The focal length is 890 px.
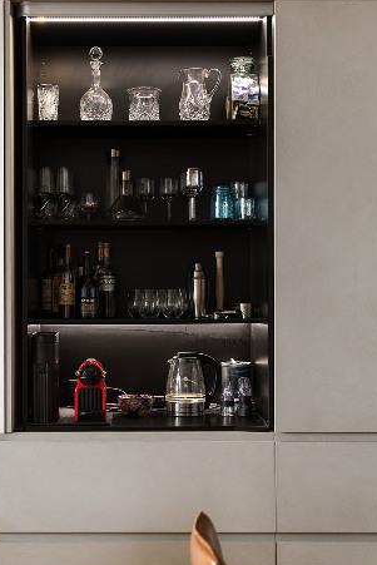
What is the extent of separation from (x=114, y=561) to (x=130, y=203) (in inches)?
51.6

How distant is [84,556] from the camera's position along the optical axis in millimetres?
3071

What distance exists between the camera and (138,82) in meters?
3.63

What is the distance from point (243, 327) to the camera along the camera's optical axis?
3.65 meters

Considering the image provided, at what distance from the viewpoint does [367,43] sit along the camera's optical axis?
317cm

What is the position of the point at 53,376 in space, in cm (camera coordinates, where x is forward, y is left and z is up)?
(322, 50, -34)

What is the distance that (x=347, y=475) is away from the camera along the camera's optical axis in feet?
10.2

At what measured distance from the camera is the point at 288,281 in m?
3.14

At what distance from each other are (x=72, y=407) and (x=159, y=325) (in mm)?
487

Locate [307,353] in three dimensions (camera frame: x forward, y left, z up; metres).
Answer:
(3.14, -0.42, -0.25)

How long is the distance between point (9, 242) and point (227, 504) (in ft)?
3.93

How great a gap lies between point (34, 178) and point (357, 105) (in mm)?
1237

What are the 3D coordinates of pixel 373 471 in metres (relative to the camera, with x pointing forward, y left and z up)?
(3.13, -0.65, -0.66)

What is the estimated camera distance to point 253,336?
11.5 ft

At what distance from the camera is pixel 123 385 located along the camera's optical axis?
361cm

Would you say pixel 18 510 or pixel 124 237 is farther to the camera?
pixel 124 237

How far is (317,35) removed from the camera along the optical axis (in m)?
3.16

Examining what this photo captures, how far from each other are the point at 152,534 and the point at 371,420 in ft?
2.84

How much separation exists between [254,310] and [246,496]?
724mm
